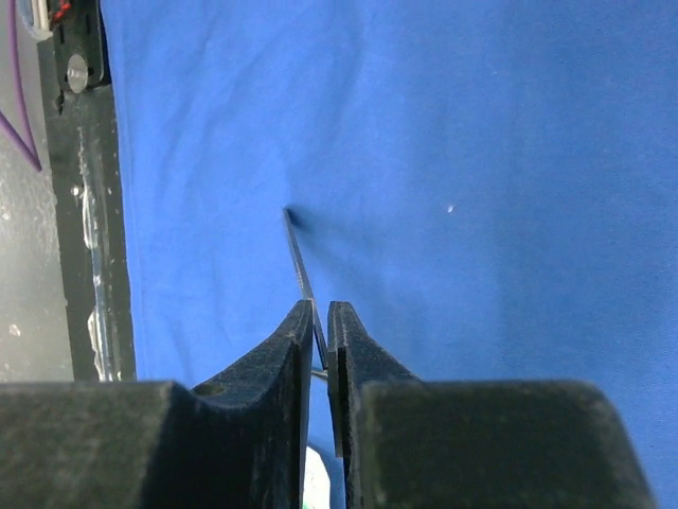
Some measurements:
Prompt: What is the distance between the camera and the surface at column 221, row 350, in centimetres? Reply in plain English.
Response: From where the picture was taken, the surface at column 221, row 350 is about 29.5 centimetres away.

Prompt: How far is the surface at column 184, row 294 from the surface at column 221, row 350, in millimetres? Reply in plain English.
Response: The surface at column 221, row 350 lies at a distance from the surface at column 184, row 294 of about 51 millimetres.

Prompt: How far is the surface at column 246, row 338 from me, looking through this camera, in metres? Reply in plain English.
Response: The z-distance from the camera to the surface at column 246, row 338 is 0.280 metres.

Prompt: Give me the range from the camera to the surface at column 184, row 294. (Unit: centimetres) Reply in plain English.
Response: The surface at column 184, row 294 lies at roughly 30.7 centimetres from the camera.

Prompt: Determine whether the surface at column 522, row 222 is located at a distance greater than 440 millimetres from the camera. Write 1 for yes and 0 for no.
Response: 0

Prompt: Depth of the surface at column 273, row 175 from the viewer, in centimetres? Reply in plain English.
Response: The surface at column 273, row 175 is at a depth of 24.6 centimetres.

